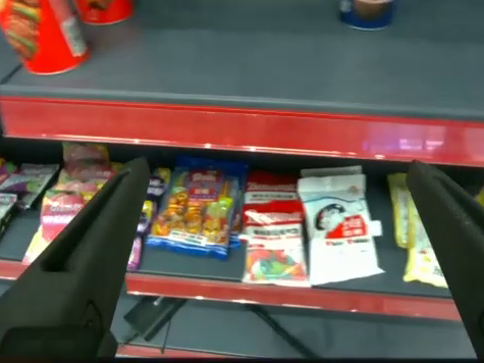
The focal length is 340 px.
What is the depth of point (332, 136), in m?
0.31
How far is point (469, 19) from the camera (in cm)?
42.0
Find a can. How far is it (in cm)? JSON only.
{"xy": [365, 10], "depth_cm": 39.0}
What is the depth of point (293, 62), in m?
0.36
